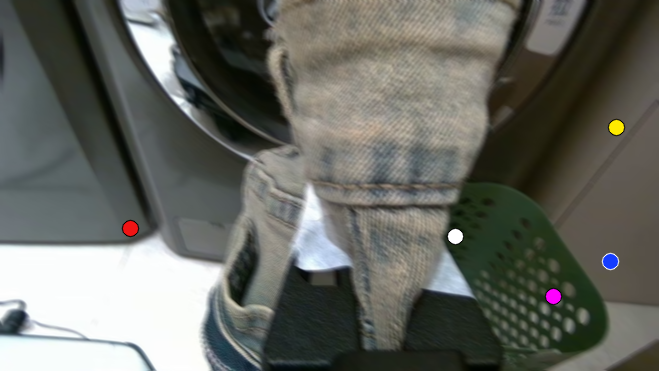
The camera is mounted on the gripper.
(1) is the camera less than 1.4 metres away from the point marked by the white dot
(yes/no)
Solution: Yes
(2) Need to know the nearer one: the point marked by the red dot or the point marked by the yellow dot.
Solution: point marked by the yellow dot
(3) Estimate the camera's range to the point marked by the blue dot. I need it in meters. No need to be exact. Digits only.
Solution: 0.75
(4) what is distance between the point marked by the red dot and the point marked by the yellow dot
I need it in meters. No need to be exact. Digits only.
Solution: 0.88
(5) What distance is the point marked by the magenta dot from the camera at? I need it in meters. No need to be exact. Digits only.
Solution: 0.58
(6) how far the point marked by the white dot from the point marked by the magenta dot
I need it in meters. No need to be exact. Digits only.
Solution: 0.18
